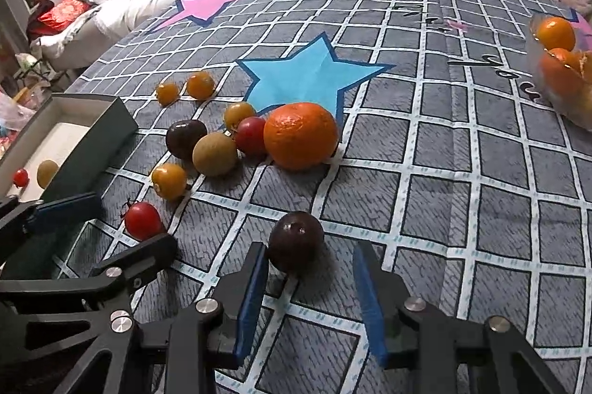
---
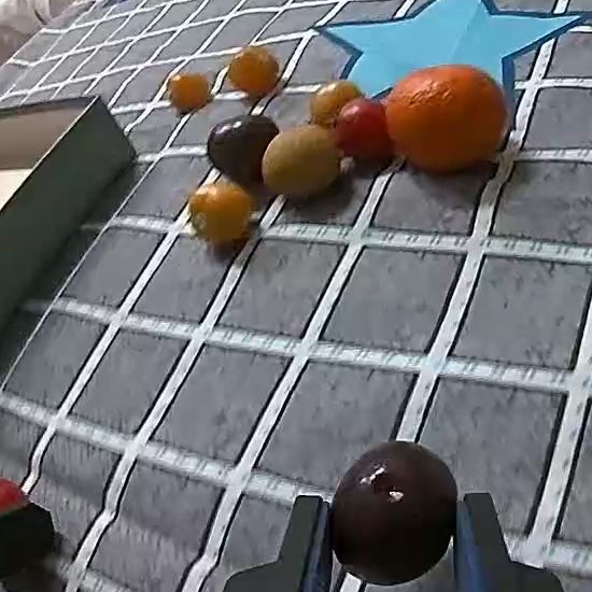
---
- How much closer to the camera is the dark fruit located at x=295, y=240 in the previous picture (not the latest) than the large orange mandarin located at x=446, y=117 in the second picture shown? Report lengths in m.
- 0.079 m.
